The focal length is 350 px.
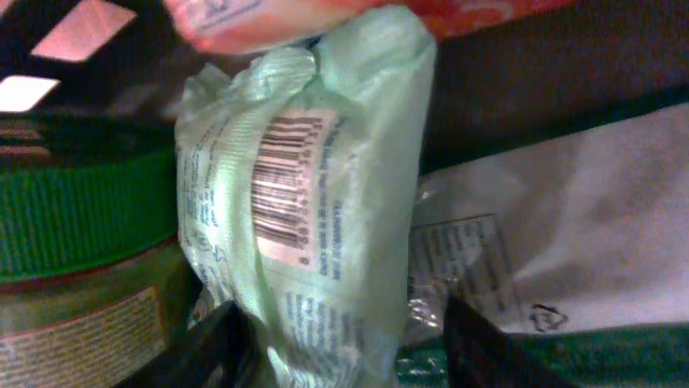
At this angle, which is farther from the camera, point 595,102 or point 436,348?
point 436,348

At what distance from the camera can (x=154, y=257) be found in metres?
0.090

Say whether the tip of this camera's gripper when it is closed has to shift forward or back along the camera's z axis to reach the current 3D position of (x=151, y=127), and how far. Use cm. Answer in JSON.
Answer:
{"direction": "forward", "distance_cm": 1.9}

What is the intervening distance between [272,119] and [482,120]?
0.169 ft

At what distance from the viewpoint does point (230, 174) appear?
75 millimetres

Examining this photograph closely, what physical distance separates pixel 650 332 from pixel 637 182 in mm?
38

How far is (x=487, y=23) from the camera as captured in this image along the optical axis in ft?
0.265

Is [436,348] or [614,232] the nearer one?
[614,232]

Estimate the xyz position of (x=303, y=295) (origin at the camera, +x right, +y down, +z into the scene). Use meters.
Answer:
(-0.009, 0.020, 0.070)

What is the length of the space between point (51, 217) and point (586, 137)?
0.117 m

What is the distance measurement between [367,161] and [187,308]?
7.7 cm

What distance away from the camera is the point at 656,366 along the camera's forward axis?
0.086 metres

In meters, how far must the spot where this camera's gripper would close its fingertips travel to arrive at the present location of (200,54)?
0.086

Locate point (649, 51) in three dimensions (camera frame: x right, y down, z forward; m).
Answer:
(0.064, -0.030, 0.073)

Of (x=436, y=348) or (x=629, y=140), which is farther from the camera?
(x=436, y=348)

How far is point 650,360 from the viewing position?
3.38 inches

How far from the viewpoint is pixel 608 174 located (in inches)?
3.15

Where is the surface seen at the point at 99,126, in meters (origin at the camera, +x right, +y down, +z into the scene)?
(-0.077, -0.021, 0.108)

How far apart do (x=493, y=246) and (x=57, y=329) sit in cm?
10.5

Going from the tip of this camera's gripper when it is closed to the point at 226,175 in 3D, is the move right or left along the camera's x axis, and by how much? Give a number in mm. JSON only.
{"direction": "left", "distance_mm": 25}

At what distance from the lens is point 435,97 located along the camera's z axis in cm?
8.9

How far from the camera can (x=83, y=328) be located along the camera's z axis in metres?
0.079

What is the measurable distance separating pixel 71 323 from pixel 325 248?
0.201ft

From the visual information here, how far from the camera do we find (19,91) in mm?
98

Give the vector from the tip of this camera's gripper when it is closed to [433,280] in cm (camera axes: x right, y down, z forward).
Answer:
(2.6, -0.9, 0.5)
